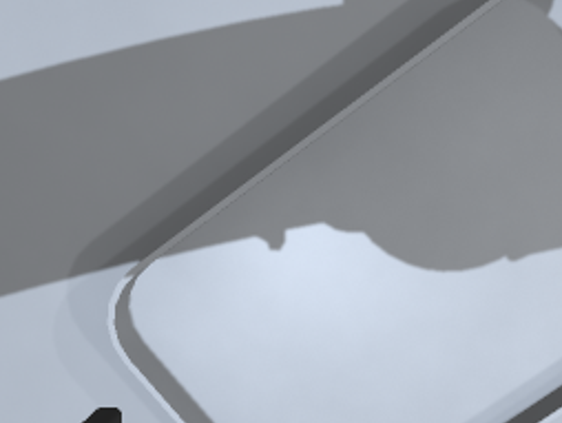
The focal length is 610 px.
I need to know if the tray @ (448, 262) is closer than 34 centimeters to the camera. Format: JSON

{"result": true}

distance camera the point at (328, 60)
Measure in centimeters. Roughly is fine. Format: JSON

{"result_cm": 23}

What's the 3D distance the tray @ (448, 262) to the point at (193, 118) in centimeters? Roughly is fine. Format: JSON

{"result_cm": 11}

In this picture, how far from the camera is the point at (5, 240) in centimeters? Roughly is fine. Format: JSON

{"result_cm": 26}

Next, the distance between the point at (257, 74) and the point at (370, 38). Measure in centimeters. Roughly is fine. Format: JSON

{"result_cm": 4}

From this vantage point, how far off is the point at (257, 74) in centimeters? Roughly is fine. Format: JSON

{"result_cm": 23}

Range to the point at (368, 107) in centimeters? Roughly is fine. Format: JSON

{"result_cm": 23}

What depth would a depth sensor at the camera report for the point at (350, 357) in centimeters? Roughly is fine. Format: JSON

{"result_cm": 24}

